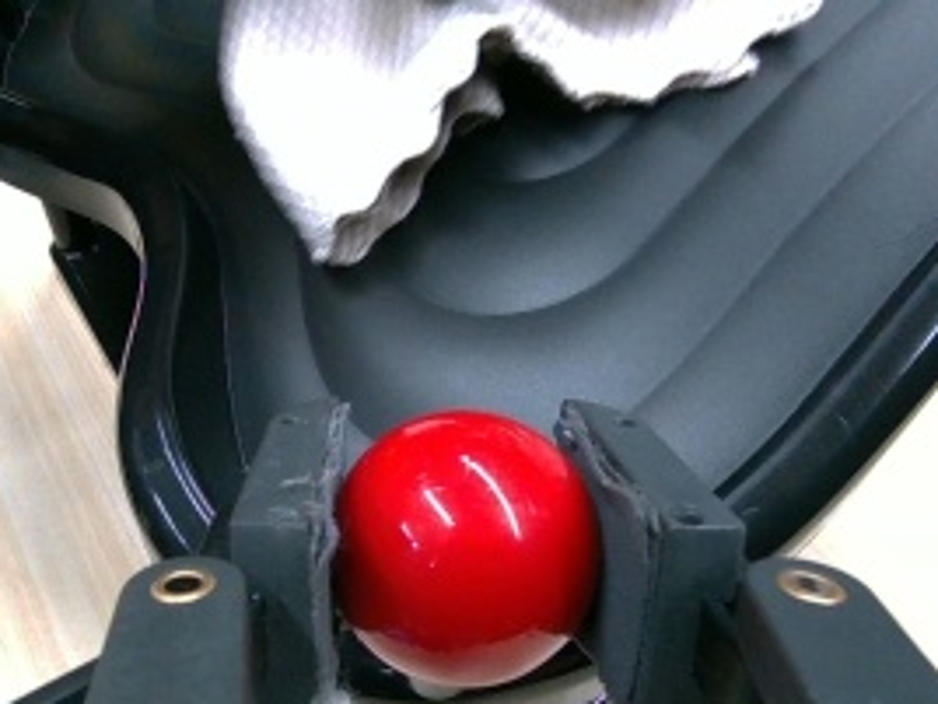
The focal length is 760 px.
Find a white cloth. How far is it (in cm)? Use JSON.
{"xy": [351, 75], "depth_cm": 16.6}
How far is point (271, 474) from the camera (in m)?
0.084
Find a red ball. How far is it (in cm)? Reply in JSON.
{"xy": [470, 541], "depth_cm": 8.1}
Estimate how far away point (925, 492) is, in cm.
26.0
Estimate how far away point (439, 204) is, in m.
0.174
